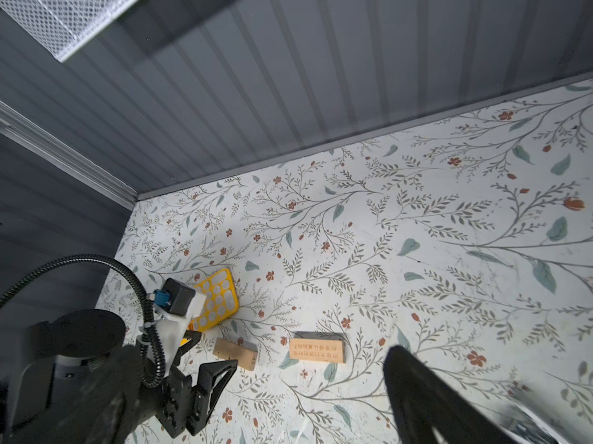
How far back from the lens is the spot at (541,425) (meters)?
0.248 m.

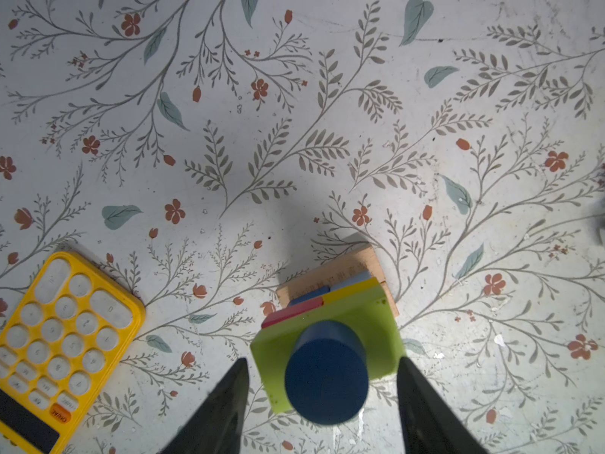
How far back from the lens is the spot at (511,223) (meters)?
0.170 m.

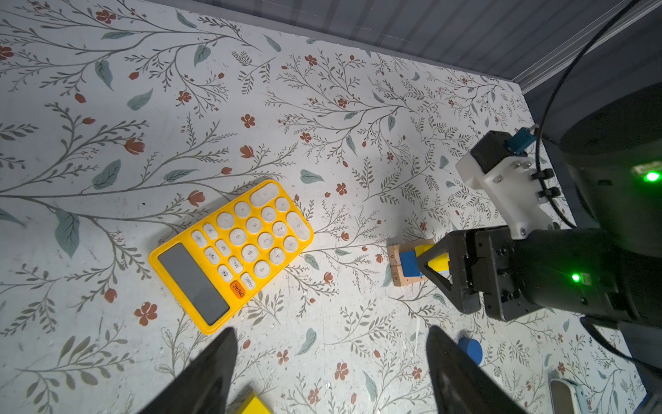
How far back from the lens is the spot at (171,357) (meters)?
0.202 m.

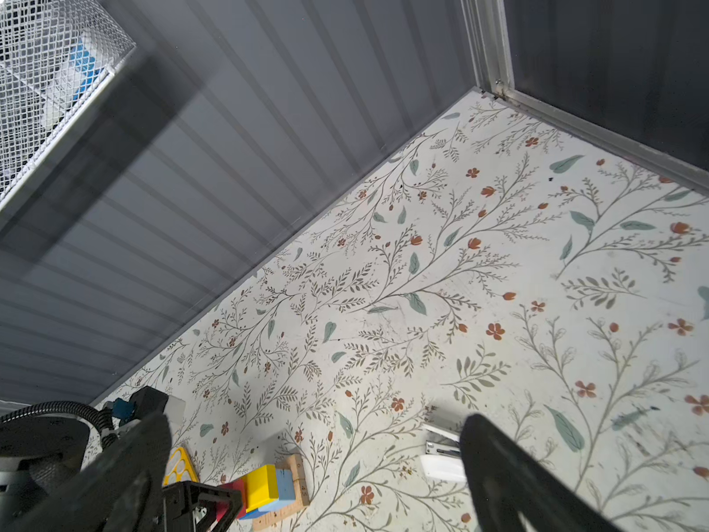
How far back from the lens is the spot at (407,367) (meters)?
0.362 m.

